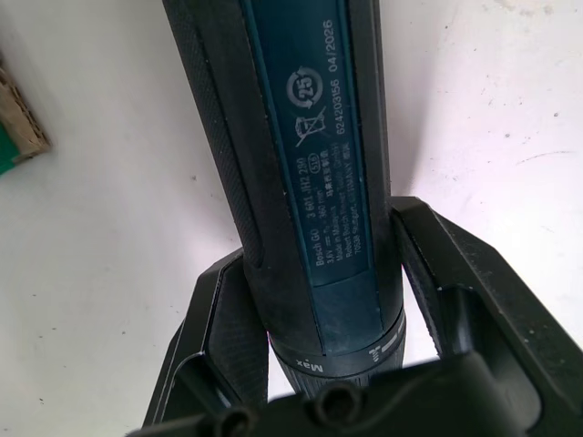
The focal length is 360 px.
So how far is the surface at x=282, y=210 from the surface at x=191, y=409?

Estimated: 39 mm.

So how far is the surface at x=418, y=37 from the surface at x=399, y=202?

Estimated: 40 mm.

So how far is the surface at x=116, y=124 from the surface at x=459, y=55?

Estimated: 87 mm.

